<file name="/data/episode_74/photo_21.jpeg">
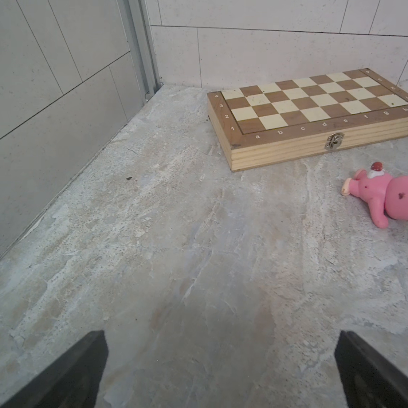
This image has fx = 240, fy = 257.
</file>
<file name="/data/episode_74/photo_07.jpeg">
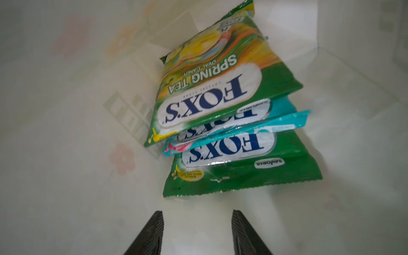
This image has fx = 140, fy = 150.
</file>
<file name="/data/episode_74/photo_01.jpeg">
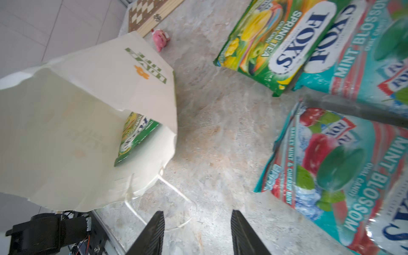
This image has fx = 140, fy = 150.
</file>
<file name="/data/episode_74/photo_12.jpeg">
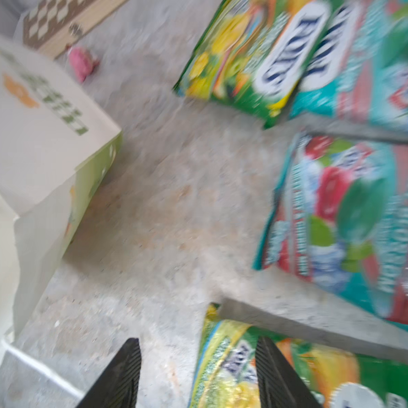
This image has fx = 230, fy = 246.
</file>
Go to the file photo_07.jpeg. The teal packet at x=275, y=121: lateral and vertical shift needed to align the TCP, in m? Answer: 0.067 m to the right, then 0.045 m up.
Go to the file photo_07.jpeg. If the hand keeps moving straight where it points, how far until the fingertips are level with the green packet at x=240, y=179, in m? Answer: 0.040 m.
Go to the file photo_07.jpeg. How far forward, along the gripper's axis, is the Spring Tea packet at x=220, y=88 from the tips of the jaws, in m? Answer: 0.072 m.
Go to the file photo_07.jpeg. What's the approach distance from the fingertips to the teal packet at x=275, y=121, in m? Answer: 0.049 m.
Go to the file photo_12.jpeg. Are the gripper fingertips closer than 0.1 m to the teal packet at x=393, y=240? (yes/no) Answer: No.
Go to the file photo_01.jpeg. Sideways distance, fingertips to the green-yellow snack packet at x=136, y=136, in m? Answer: 0.111 m to the left.
